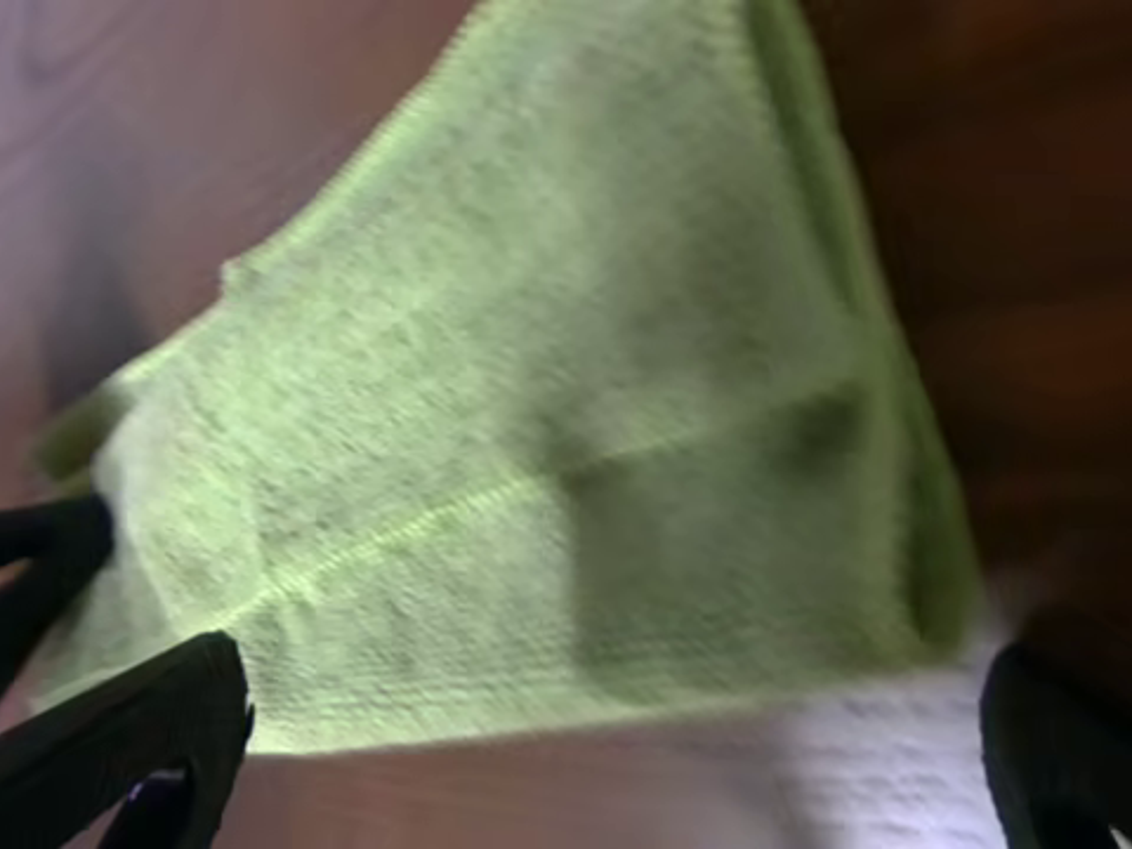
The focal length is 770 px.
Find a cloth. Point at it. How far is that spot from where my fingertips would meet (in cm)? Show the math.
Where the fingertips would meet: at (609, 702), depth ≈ 9.5 cm
Cloth: at (520, 461), depth ≈ 13.6 cm
Ahead = object depth - fingertip depth = 13.6 - 9.5 = 4.1 cm
Right of the fingertips ≈ -1.6 cm
Down from the fingertips ≈ -2.8 cm
Total distance = √(ahead² + right² + down²) = √(4.1² + (-1.6)² + (-2.8)²) = 5.2 cm
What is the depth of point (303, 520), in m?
0.18
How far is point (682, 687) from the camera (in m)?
0.12
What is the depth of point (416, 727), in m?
0.16
